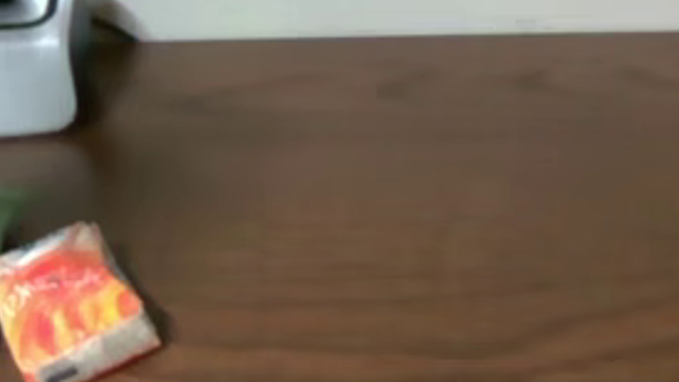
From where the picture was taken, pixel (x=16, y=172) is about 468 mm away.
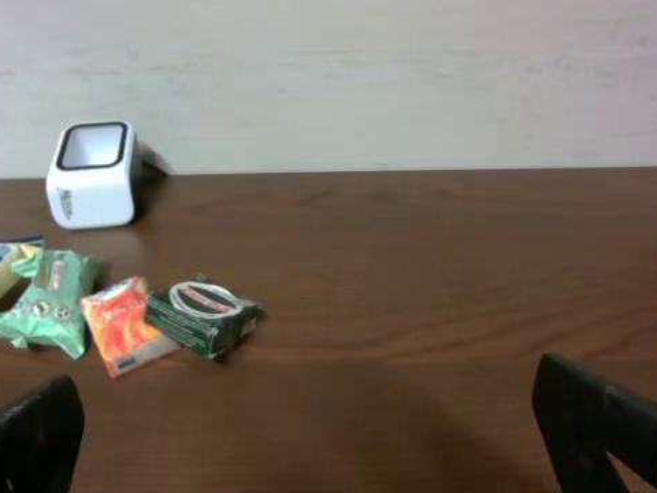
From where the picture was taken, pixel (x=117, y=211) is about 474 mm away.
